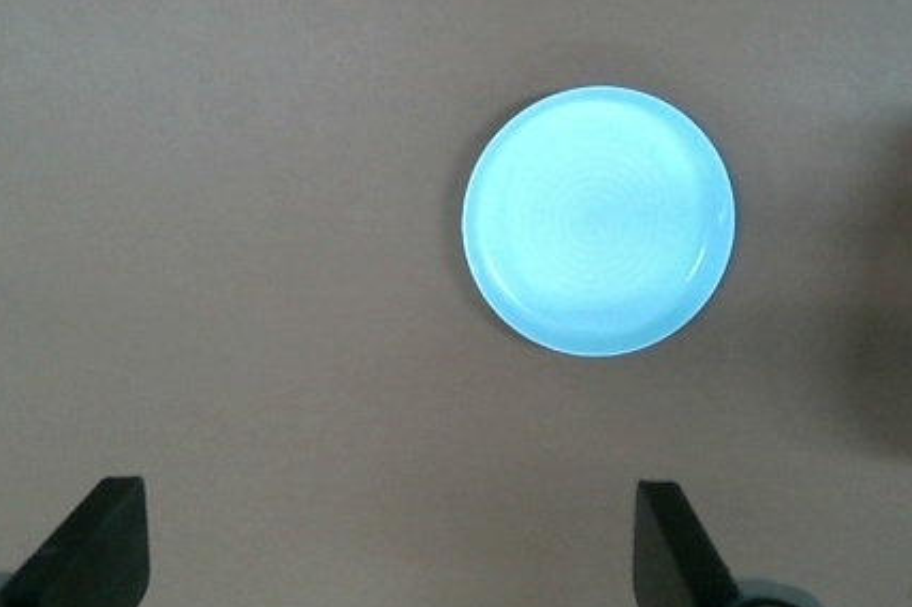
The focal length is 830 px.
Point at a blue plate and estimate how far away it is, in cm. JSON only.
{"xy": [599, 199], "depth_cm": 57.4}
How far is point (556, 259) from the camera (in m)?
0.580
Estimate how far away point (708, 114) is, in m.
0.571
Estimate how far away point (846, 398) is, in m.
0.592
